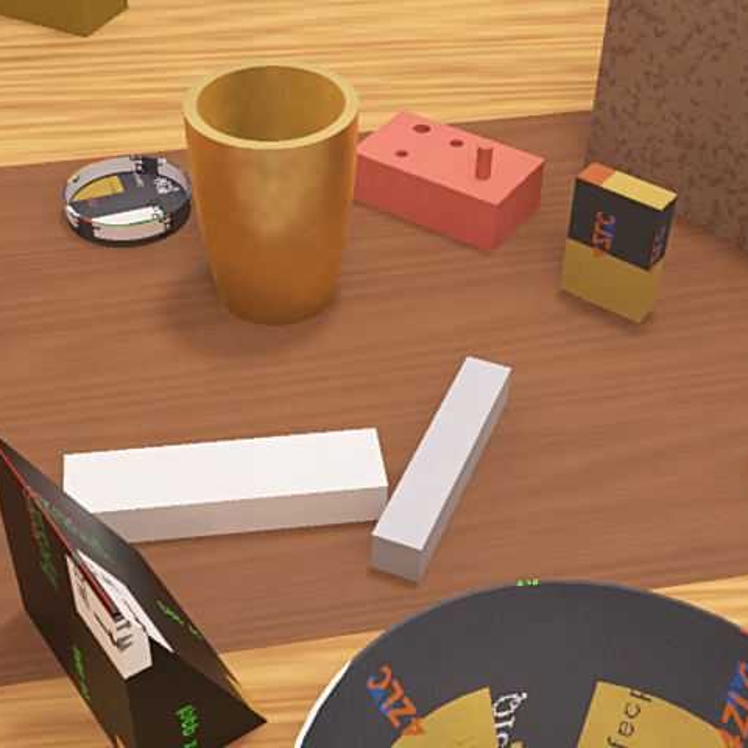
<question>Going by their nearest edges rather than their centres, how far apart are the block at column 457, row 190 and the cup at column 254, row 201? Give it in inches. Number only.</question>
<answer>1.6</answer>
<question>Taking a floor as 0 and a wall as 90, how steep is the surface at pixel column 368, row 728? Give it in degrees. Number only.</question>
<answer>58</answer>
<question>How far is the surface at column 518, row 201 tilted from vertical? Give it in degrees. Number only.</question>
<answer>0</answer>
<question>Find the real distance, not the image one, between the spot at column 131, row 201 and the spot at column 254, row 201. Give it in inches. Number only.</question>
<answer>4.5</answer>
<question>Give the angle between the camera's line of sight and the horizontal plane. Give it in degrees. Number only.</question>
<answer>41</answer>
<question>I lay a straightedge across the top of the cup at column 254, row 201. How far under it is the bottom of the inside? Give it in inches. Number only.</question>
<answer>3.0</answer>
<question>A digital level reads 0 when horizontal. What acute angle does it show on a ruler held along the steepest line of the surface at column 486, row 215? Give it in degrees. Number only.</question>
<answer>89</answer>
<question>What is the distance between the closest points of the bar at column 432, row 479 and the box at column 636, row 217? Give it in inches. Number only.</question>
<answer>2.5</answer>
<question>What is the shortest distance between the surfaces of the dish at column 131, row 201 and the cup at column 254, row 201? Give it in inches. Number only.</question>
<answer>1.2</answer>
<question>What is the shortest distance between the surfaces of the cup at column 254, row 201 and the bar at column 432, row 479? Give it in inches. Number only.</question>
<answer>2.4</answer>
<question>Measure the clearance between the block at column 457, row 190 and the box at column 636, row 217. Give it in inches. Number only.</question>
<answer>1.3</answer>
